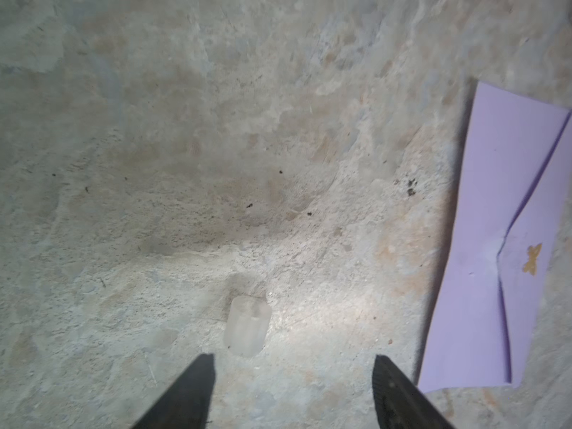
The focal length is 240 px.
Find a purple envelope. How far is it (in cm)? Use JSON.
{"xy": [522, 134], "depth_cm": 18.0}
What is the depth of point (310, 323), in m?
0.172
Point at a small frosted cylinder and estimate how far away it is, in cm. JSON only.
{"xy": [250, 311], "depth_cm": 16.3}
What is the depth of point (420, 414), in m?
0.065
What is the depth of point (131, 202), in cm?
13.9
